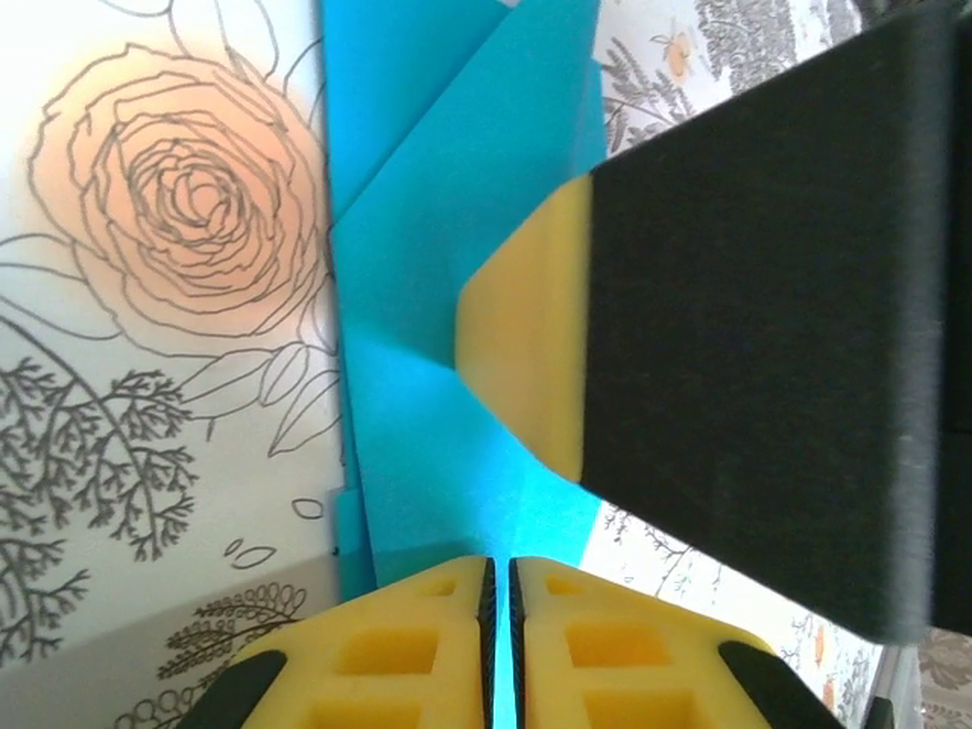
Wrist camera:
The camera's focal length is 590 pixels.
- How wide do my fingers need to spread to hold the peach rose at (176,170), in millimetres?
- 37 millimetres.
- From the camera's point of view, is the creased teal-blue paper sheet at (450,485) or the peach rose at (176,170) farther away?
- The creased teal-blue paper sheet.
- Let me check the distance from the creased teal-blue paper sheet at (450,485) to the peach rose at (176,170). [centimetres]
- 6.6 centimetres.
